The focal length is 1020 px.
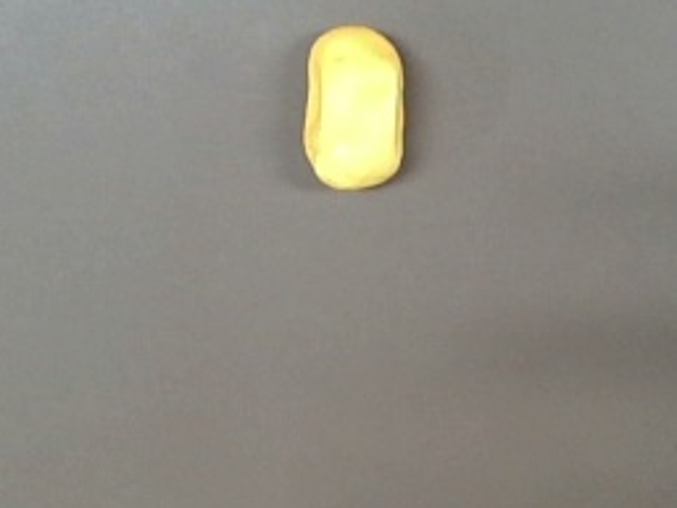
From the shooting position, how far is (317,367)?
0.645 meters

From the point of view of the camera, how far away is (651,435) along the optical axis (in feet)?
2.092

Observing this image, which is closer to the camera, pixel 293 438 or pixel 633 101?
pixel 633 101

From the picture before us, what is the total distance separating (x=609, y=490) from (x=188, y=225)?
31.6 centimetres

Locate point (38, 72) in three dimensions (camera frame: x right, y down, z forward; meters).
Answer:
(-0.180, -0.109, 0.623)

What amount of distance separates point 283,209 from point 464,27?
0.504ft

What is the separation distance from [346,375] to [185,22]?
23.6 cm

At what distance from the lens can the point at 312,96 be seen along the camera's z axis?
57.3 cm

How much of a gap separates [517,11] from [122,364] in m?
0.326

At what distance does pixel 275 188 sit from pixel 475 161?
0.123 metres

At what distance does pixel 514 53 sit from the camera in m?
0.603

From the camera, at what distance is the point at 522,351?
2.080 ft

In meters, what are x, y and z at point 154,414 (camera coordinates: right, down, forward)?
(-0.118, 0.103, 0.657)

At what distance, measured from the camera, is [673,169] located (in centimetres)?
60.8

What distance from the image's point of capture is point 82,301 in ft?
2.122

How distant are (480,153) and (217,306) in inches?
7.41

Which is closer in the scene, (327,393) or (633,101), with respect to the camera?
(633,101)

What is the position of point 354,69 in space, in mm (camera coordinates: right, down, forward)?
(9, -99, 554)

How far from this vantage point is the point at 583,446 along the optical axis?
64.2cm

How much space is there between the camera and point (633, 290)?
2.042ft
